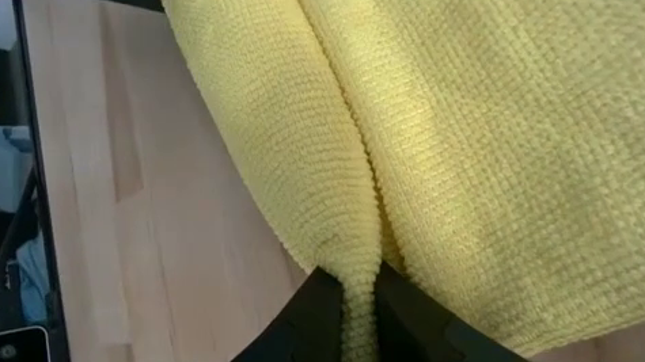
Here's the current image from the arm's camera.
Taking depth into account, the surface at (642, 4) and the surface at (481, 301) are 63 mm apart.
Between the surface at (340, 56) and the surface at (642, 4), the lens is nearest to the surface at (642, 4).
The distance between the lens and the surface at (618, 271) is 80 mm.
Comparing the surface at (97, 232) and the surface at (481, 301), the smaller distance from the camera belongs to the surface at (481, 301).
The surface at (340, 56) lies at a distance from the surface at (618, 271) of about 77 mm.
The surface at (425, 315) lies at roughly 75 mm from the camera.
